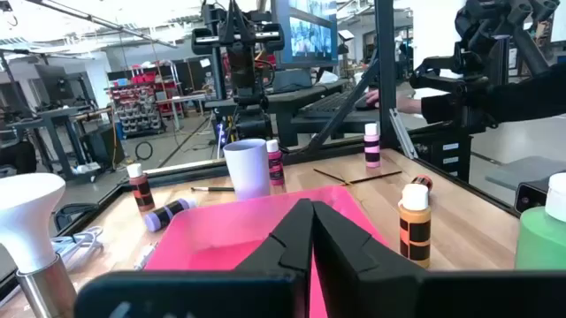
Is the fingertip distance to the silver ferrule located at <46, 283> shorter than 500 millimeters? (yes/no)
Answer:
yes
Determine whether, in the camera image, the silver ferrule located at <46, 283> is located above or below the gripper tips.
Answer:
below
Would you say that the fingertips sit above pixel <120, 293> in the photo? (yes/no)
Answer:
yes
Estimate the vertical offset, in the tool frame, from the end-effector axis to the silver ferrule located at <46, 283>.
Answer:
down 170 millimeters
